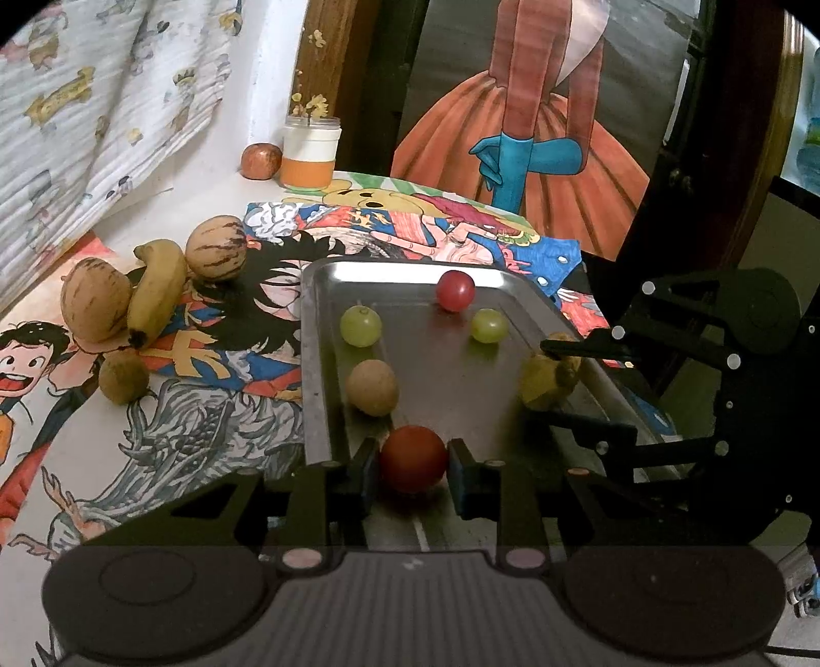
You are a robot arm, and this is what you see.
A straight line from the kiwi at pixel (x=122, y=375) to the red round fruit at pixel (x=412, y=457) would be 148 mm long.
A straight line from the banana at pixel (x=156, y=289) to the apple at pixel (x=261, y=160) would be 387 mm long.
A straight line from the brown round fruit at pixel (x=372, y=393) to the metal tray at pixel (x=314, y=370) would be 35 mm long.
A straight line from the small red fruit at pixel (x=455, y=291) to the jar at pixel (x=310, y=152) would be 336 mm long.
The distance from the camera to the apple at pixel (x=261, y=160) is 477 mm.
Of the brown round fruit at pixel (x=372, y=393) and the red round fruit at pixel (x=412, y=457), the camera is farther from the brown round fruit.
